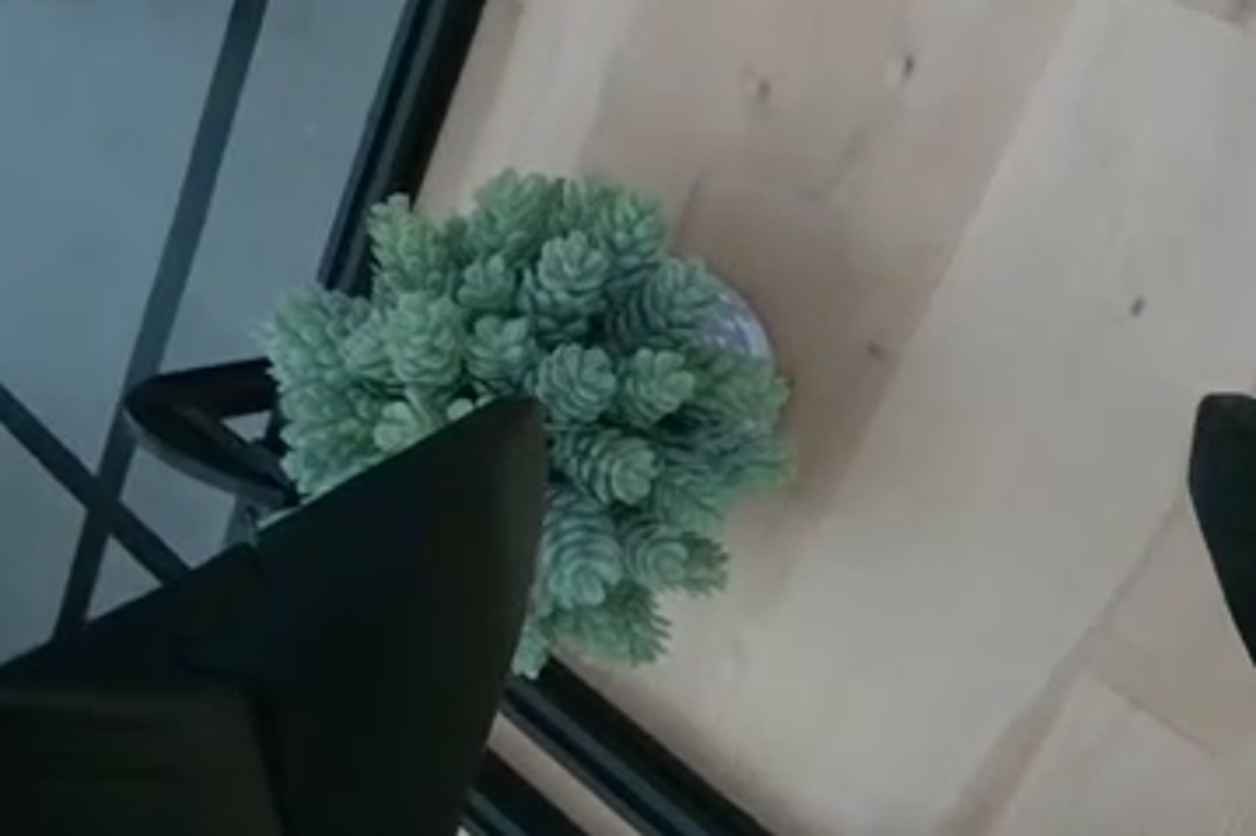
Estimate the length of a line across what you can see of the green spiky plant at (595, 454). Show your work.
Actual size ≈ 13.2 cm
Endpoints: (371, 251), (726, 573)
Size in the image = sqrt((726 - 371)^2 + (573 - 251)^2) = 479 px
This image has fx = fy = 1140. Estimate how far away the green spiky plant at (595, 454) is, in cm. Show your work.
Depth = focal length * actual size / size in the image = 1140 * 13.2 / 479 = 31.4 cm
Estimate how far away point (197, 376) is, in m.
0.521
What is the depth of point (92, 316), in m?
1.962
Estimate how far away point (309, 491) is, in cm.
30.4
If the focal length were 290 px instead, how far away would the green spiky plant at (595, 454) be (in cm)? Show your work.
Depth = focal length * actual size / size in the image = 290 * 13.2 / 479 = 8.0 cm
